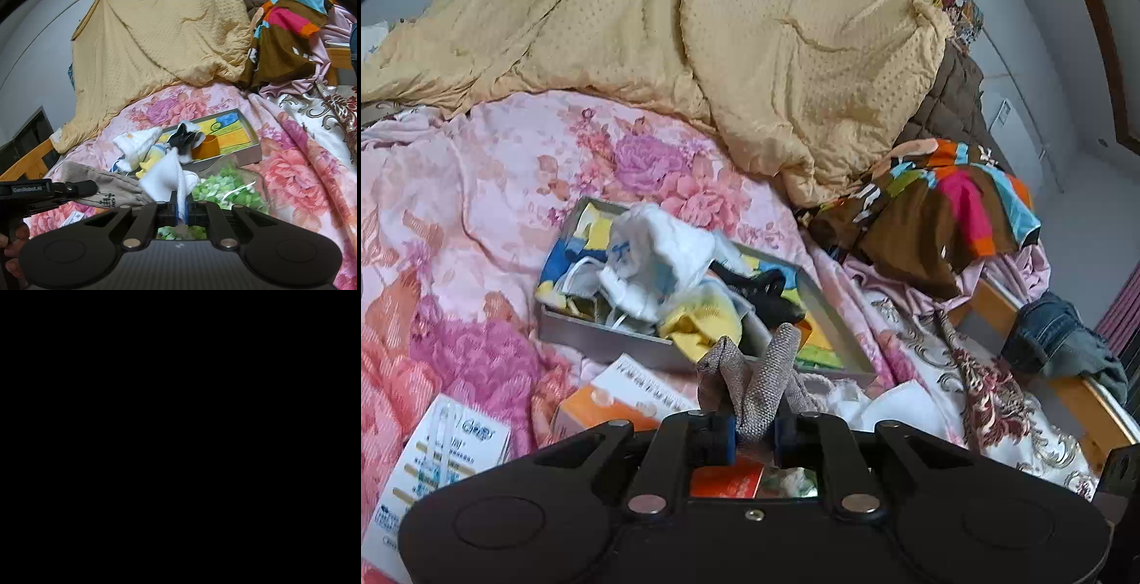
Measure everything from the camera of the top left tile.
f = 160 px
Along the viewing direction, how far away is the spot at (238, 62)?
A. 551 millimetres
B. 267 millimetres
A
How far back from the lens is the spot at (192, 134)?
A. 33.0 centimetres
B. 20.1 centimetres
A
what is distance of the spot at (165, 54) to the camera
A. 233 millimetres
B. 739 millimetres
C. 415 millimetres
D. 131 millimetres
B
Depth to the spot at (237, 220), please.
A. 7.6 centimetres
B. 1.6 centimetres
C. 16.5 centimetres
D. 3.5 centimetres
A
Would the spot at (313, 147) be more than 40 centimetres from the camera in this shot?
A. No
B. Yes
A
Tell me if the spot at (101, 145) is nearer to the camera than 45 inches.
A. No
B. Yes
B
